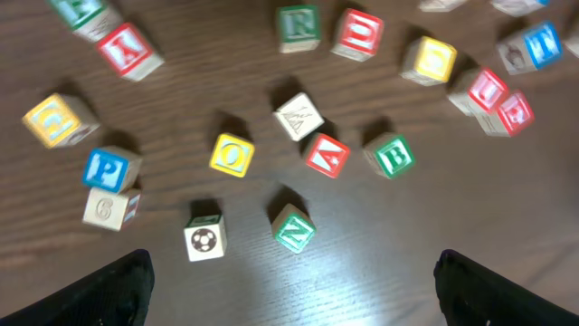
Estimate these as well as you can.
A person faces the camera. To push the block at (61, 121) toward the red-faced cube at (328, 152), which way should they slide it, their left or right?
left
If I put my fingers on the left side of the red-faced cube at (328, 152), from the camera's view, are they between the red-faced cube at (328, 152) and the block at (61, 121)?
yes
